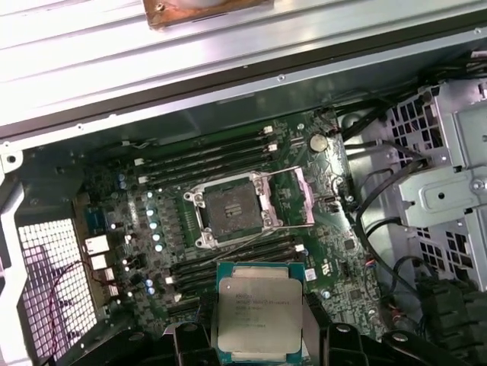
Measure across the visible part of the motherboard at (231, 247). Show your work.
True span ≈ 27.5 cm
Endpoints: (114, 271), (349, 223)
Span in pixels = √((349 - 114)² + (271 - 223)²) = 240 px
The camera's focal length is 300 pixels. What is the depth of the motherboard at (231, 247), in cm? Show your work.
Distance from the camera = focal length × true span / span in pixels = 300 × 27.5 / 240 = 34.4 cm
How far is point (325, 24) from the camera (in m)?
0.37
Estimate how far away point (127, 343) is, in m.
0.10
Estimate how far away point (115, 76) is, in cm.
36.9
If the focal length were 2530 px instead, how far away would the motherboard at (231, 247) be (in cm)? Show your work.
Distance from the camera = focal length × true span / span in pixels = 2530 × 27.5 / 240 = 289.9 cm
